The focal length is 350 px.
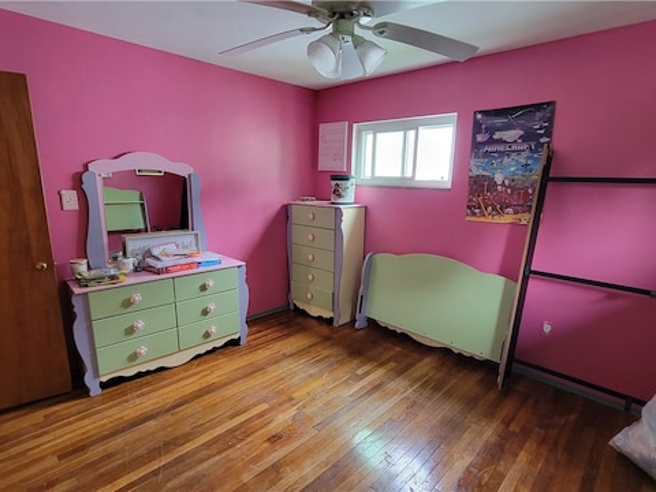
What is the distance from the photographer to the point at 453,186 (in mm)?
2546

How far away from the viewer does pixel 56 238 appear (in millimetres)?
2192

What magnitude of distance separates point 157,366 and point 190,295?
49 cm

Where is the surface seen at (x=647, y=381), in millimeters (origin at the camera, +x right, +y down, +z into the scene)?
(1755, 747, 1884)

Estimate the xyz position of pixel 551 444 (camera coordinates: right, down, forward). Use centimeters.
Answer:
(111, 99, 172)

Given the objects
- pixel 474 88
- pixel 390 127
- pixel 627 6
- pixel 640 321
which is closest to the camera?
pixel 627 6

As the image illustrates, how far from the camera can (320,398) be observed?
2112 mm

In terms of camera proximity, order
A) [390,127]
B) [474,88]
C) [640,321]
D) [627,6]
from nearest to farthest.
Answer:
1. [627,6]
2. [640,321]
3. [474,88]
4. [390,127]

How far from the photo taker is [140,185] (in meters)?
2.48

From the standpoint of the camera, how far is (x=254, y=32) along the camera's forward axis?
2.05 m

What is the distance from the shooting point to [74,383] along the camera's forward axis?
2240 millimetres

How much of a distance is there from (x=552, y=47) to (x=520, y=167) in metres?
0.69

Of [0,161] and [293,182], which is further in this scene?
[293,182]

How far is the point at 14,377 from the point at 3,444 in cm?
36

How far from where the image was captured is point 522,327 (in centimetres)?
230

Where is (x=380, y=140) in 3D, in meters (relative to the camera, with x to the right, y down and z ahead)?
(0.47, -0.93, 3.08)

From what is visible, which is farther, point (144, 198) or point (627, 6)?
point (144, 198)

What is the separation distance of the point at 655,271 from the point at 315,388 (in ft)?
6.54

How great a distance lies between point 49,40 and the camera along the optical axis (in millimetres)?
2014

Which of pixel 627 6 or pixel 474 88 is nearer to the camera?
pixel 627 6

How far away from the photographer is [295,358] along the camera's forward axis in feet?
8.40

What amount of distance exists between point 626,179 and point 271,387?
2.28 metres

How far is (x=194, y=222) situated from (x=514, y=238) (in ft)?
7.55
